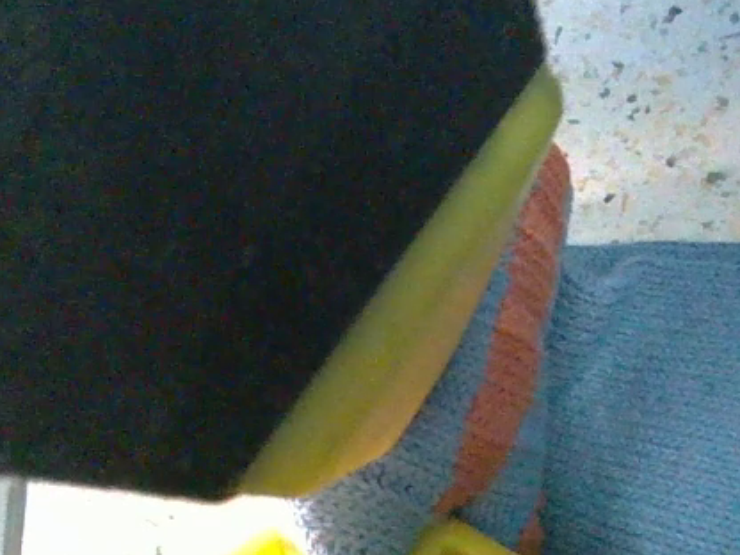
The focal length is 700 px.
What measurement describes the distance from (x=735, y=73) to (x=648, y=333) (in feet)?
0.149

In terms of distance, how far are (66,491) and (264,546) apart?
11.4cm

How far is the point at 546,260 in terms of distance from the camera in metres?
0.089

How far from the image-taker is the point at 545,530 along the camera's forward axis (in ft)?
0.336

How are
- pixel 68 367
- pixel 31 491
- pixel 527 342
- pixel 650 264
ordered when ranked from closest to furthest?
pixel 68 367 < pixel 527 342 < pixel 650 264 < pixel 31 491

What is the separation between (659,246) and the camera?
0.110 m

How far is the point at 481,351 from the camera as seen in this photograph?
0.079 m

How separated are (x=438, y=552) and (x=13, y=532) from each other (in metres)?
0.147

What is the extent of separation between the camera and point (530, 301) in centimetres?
8.6

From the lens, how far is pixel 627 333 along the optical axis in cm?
10.8

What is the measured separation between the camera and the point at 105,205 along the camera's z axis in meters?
0.031

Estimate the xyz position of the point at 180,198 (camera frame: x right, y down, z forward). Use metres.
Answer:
(-0.009, -0.004, 0.033)

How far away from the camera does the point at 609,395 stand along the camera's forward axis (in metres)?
0.106

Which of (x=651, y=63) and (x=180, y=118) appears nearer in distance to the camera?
(x=180, y=118)

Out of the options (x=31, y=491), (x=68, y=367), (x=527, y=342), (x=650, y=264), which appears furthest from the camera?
(x=31, y=491)

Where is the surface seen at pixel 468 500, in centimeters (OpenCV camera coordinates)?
(1.2, 2.7, 8.4)

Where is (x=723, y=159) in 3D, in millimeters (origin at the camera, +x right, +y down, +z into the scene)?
(55, -18, 110)

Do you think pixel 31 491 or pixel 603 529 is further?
pixel 31 491

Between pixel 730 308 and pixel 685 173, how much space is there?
0.079ft

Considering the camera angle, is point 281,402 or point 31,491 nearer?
point 281,402

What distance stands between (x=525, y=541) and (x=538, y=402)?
2.2 centimetres

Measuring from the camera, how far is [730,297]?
0.101m

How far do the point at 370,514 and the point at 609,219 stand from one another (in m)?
0.068
